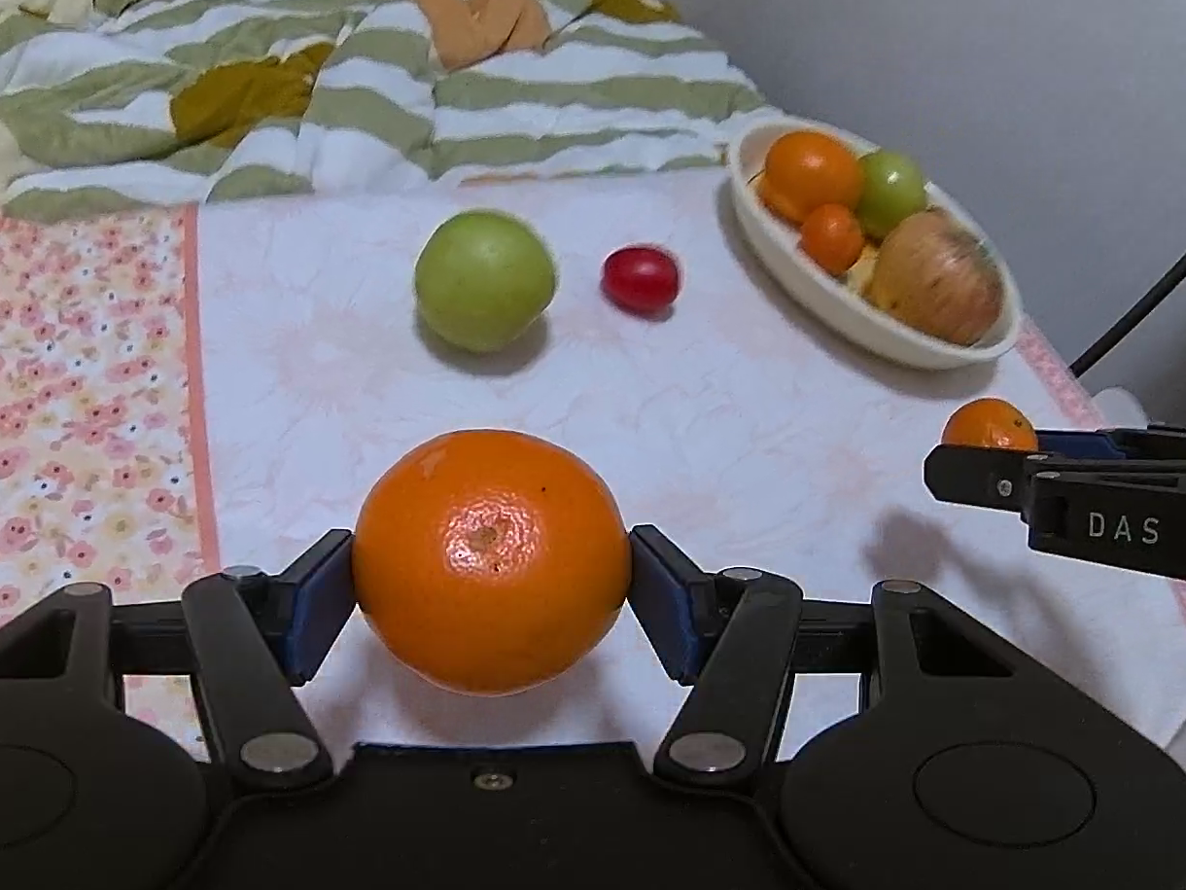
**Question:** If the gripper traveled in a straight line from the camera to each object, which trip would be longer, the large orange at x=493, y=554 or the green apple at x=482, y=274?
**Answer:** the green apple

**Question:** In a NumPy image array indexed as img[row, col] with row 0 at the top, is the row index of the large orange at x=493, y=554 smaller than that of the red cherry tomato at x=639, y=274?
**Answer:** no

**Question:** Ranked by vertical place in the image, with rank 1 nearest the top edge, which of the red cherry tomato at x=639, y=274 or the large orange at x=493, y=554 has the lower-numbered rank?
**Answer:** the red cherry tomato

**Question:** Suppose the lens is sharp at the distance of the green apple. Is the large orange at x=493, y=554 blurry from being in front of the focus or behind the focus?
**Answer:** in front of the focus

